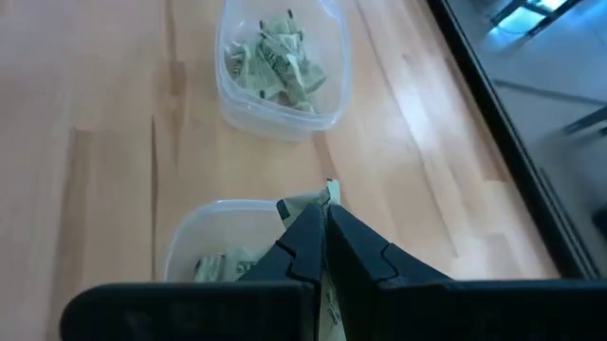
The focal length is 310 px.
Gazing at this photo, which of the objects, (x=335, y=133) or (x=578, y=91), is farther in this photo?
(x=578, y=91)

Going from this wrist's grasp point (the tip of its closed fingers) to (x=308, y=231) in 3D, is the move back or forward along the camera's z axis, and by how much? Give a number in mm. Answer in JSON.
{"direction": "back", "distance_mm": 26}

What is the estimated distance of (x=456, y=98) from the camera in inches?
14.24

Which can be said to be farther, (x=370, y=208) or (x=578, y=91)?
(x=578, y=91)

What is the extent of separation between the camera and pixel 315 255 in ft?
0.229

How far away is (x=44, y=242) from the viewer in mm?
152

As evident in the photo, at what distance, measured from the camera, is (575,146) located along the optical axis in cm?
221.1

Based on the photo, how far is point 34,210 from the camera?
0.513ft

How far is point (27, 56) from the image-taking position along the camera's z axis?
0.188 metres

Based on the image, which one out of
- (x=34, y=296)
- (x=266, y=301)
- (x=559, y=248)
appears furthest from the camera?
(x=559, y=248)

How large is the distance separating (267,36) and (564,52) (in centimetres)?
379.2

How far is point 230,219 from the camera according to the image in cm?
15.3

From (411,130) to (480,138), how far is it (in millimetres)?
102

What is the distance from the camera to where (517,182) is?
0.331 m

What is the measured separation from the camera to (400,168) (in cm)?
27.5

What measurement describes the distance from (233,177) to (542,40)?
3.726m

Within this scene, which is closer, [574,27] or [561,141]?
[561,141]

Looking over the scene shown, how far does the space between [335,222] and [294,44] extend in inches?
7.83

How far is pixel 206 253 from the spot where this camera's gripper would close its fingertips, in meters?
0.100

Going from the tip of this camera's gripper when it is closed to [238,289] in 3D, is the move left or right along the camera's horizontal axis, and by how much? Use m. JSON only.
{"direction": "left", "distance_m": 0.018}

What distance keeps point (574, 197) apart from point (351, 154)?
7.708 feet

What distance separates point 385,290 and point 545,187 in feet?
1.183

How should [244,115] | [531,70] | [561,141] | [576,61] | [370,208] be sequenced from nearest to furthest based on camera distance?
[244,115], [370,208], [561,141], [531,70], [576,61]

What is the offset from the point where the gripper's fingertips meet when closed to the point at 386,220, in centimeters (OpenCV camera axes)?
(5.6, 2.2, 13.4)

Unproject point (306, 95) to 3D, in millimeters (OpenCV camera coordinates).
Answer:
(4, -56, 236)

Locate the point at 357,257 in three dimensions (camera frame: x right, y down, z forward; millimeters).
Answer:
(13, 20, 70)

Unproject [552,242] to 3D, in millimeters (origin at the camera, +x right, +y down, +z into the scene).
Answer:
(251, 74, 305)
